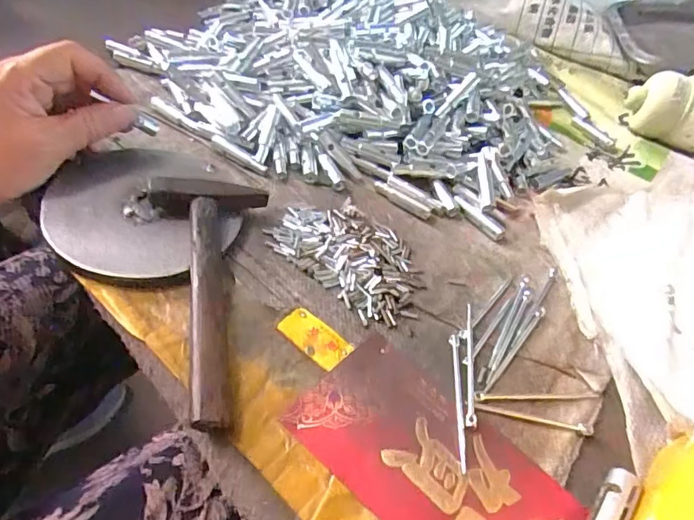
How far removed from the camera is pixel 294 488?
0.25 meters

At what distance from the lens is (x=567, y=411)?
0.31 meters

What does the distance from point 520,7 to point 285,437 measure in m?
0.62

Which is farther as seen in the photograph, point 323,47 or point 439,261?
point 323,47

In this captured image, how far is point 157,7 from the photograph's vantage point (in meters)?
0.56

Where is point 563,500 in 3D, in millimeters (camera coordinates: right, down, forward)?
(118, 131, 274)

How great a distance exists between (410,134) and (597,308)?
0.670ft

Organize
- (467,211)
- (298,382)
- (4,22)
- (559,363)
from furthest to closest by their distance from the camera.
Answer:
(4,22)
(467,211)
(559,363)
(298,382)

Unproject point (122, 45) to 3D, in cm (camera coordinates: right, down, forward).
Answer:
(-20.7, -19.8, 46.3)

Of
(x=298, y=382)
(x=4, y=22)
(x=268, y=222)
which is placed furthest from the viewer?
(x=4, y=22)

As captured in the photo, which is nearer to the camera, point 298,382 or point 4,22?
point 298,382

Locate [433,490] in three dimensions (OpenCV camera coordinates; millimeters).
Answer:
(44, 119, 259)

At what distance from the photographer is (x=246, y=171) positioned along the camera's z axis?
404 mm

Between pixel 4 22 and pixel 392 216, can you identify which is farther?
pixel 4 22

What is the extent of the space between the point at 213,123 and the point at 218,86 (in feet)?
0.13

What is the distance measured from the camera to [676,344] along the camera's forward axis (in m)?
0.36

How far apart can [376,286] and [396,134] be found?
15.7 cm

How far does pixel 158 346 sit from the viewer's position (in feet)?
0.94

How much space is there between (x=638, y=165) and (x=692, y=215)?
0.07 m

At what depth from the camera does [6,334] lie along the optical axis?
0.42m

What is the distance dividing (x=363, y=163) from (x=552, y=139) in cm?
21.4

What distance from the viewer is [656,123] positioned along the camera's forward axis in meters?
0.52

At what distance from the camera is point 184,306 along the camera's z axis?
12.11 inches
